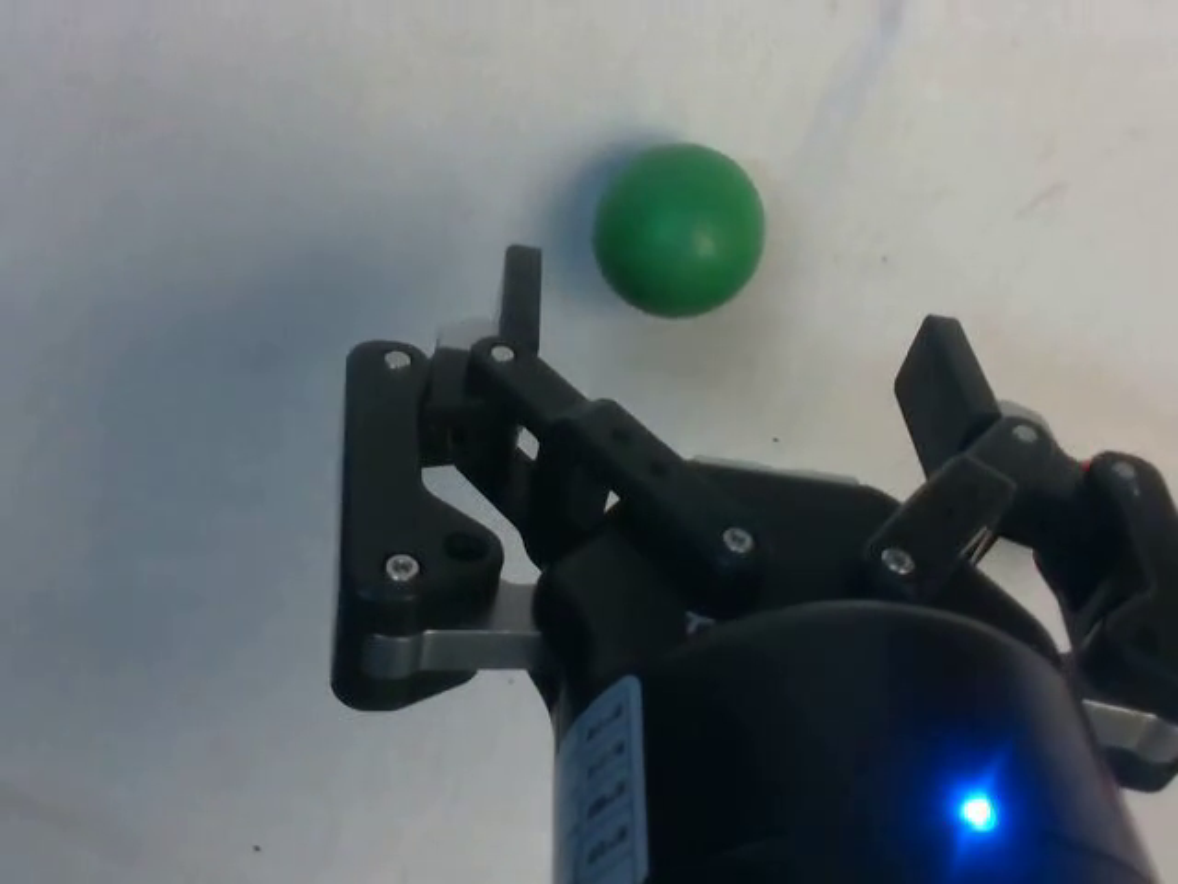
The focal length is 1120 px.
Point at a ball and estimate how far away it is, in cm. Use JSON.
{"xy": [681, 216], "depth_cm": 26.5}
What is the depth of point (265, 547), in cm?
37.6
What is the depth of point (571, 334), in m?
0.329
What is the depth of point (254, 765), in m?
0.444
